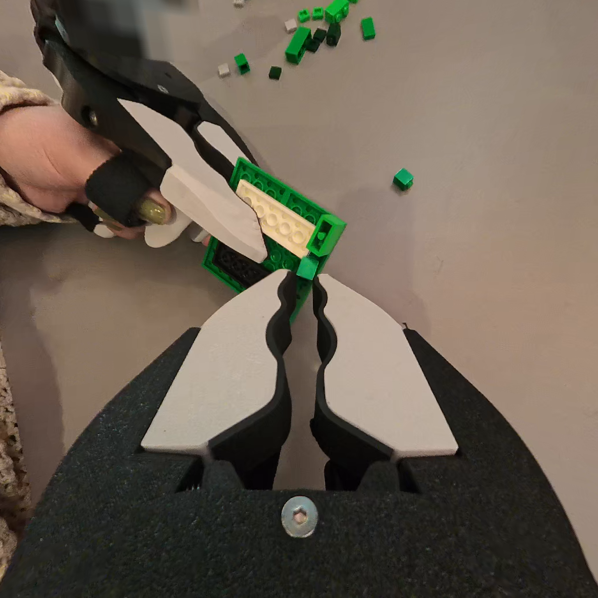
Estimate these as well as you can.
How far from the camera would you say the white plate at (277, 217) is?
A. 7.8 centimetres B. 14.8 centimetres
B
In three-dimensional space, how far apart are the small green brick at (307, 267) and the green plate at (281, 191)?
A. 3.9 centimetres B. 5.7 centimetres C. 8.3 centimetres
A
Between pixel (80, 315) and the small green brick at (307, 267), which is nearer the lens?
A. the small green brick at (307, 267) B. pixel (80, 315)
A
